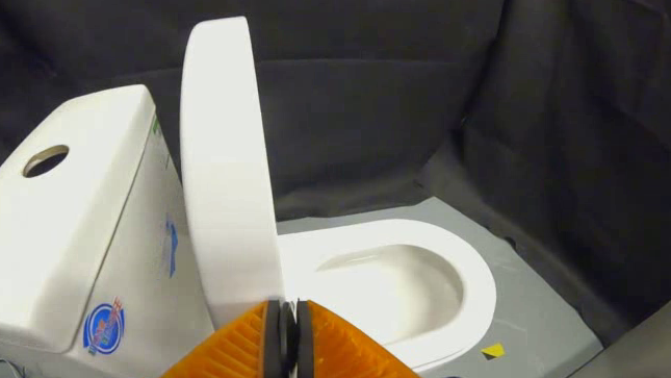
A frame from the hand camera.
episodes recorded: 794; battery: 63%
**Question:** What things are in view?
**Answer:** toilet, raised lid, cistern, orange gripper fingers, dark cloth, yellow tape

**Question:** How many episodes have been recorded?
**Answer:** 794 episodes have been recorded.

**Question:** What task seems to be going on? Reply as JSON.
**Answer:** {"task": "moving the toilet lid"}

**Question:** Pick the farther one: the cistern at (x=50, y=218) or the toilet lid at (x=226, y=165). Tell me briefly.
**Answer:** The cistern is deeper.

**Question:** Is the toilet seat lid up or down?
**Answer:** up

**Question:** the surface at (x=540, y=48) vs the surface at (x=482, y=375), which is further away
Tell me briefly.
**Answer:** The surface at (x=540, y=48) is the farther one.

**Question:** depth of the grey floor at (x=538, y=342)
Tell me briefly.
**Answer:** About 791 millimetres from the camera.

